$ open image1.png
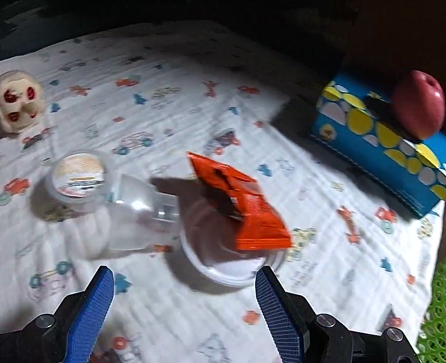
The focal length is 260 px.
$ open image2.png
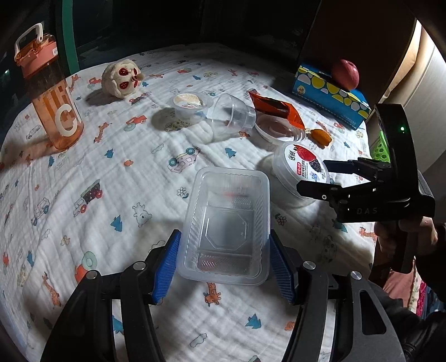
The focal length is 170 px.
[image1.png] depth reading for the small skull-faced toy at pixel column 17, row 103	23.7 cm
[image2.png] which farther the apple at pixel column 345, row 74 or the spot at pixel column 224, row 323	the apple at pixel column 345, row 74
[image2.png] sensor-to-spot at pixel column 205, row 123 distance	26.4 cm
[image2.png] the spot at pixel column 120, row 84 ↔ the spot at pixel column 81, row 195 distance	22.8 cm
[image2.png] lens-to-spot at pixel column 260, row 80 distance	39.8 cm
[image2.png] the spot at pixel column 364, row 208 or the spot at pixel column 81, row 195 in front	the spot at pixel column 364, row 208
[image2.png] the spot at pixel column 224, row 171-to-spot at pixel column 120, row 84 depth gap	10.8 cm
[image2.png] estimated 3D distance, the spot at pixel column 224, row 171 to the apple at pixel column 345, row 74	41.6 cm
